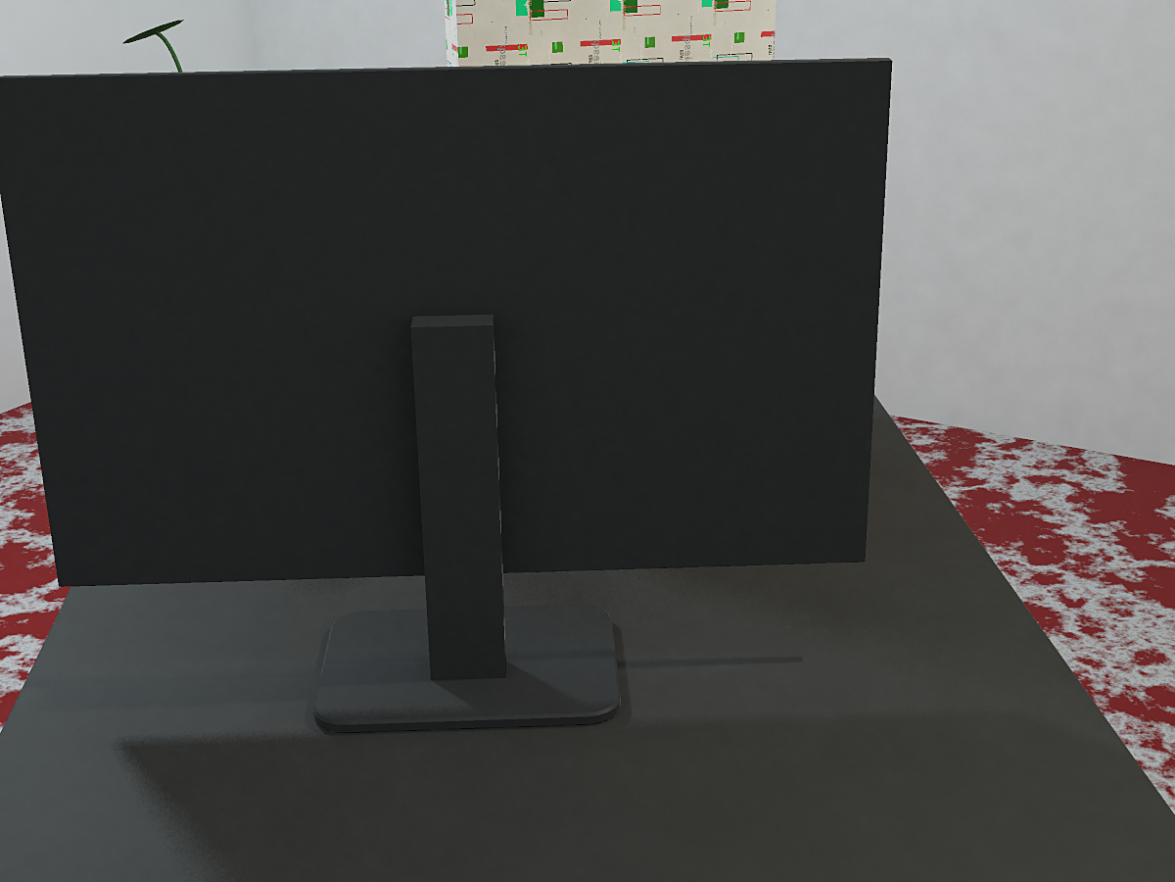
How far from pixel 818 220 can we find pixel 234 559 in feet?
1.574

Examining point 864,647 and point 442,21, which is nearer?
point 864,647

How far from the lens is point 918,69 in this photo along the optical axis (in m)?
3.949

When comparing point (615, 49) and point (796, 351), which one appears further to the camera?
point (615, 49)

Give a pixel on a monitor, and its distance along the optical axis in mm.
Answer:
(450, 344), 1092 mm

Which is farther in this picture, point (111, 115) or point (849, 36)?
point (849, 36)

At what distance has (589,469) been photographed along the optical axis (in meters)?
1.159

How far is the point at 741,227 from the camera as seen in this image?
3.603 feet

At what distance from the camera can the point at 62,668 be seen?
123.0 centimetres

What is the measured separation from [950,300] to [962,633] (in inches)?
116.20

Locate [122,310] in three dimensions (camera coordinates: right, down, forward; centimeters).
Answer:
(-31.6, -8.9, 110.2)

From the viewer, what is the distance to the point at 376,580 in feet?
4.468

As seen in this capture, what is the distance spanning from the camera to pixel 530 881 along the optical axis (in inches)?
38.59

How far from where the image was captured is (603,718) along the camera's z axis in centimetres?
114.5

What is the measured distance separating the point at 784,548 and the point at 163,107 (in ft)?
1.742

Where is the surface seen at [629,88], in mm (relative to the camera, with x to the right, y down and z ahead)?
(27, -230, 1061)

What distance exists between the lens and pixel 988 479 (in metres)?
3.877

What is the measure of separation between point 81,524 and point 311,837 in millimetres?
298
